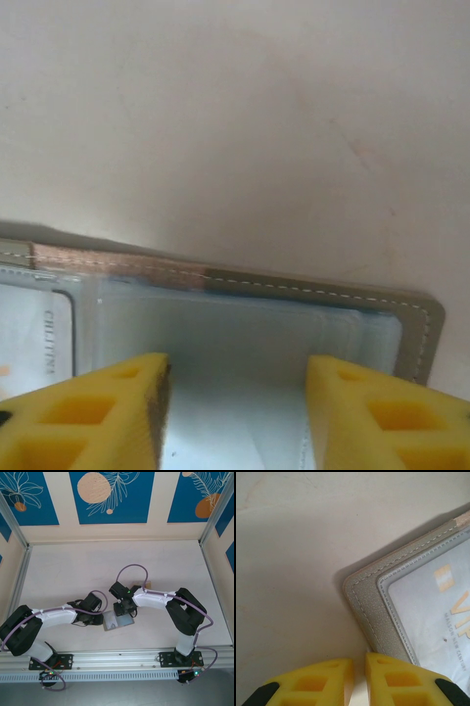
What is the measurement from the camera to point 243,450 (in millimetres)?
108

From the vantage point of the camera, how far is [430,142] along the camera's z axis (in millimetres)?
84

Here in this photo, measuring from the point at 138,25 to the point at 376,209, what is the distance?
6.8cm

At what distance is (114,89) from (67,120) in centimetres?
1.4

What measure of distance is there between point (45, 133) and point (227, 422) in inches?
3.51

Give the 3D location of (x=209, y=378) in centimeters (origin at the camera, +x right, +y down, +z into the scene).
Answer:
(-0.7, 3.8, 10.3)

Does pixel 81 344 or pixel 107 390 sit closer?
pixel 107 390

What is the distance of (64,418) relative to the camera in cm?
7.1

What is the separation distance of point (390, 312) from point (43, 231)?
0.296 feet

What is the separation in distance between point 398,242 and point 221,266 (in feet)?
0.140

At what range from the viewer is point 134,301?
0.100 meters

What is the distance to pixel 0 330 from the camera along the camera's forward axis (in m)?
0.103

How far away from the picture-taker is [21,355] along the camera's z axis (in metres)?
0.104

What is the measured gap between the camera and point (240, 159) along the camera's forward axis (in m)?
0.089

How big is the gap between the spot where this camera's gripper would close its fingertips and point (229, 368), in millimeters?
8

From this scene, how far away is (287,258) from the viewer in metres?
0.094

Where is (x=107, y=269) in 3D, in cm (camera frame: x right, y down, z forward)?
(-3.3, 0.9, 9.9)

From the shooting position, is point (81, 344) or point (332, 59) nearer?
point (332, 59)

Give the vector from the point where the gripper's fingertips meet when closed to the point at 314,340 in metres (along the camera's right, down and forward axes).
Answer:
(0.019, -0.007, 0.004)

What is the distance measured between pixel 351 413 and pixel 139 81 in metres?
0.080

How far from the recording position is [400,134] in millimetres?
84

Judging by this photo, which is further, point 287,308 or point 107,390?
point 287,308

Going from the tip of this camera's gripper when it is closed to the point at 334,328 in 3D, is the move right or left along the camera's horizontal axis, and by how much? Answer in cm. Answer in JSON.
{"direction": "right", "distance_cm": 2.4}

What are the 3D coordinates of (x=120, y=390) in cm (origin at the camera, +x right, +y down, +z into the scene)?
(-2.1, 2.9, 7.1)

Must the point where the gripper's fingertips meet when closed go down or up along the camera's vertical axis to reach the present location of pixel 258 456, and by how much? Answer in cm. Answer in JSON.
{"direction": "down", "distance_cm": 2.9}
